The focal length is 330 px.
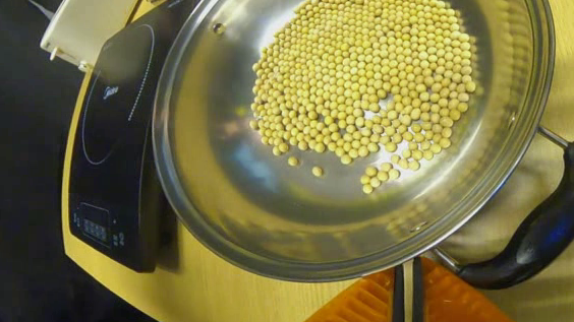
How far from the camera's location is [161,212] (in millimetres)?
326

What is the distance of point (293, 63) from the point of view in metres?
0.23

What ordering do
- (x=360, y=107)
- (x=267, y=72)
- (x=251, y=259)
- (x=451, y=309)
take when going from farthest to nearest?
(x=267, y=72)
(x=360, y=107)
(x=251, y=259)
(x=451, y=309)

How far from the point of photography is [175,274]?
1.054ft

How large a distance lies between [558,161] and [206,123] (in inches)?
9.60

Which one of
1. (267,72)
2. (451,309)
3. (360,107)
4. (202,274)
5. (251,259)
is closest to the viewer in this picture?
(451,309)

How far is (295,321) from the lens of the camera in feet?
0.75

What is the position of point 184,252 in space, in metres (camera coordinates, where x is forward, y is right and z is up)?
(0.314, -0.111, -0.104)

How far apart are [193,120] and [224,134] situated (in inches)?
1.11

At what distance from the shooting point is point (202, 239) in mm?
181

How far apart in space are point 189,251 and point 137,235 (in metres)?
0.06

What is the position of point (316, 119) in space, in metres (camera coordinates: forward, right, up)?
(0.213, 0.019, 0.031)

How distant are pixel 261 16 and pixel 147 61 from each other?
170mm

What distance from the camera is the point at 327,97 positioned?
0.21 meters

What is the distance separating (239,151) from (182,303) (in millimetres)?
214

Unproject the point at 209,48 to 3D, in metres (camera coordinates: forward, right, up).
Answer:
(0.253, -0.071, 0.101)

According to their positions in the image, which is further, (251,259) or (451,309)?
(251,259)

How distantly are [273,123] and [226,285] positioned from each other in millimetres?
169

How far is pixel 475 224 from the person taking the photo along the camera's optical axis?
16.4cm

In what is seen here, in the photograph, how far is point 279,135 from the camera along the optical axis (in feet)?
0.74

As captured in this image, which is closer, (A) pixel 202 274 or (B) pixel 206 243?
(B) pixel 206 243

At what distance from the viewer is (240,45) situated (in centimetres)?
25.6

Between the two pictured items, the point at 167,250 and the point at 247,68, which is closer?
the point at 247,68
